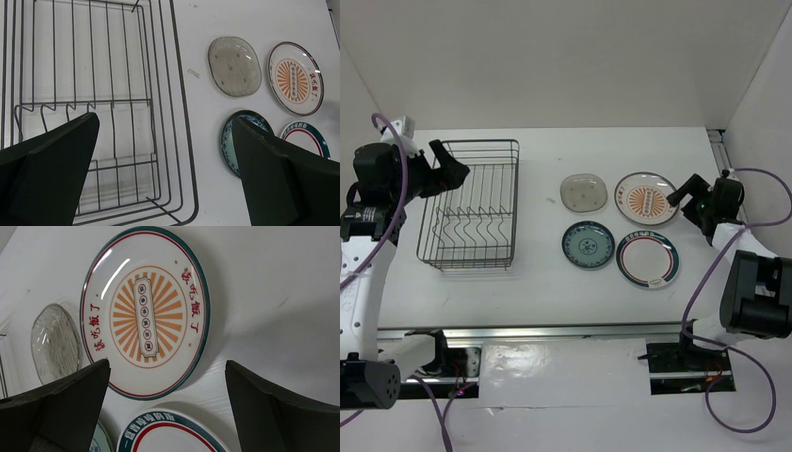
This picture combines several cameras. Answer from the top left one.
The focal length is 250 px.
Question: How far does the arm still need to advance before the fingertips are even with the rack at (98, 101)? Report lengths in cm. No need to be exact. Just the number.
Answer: 18

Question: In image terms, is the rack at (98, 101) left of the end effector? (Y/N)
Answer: Y

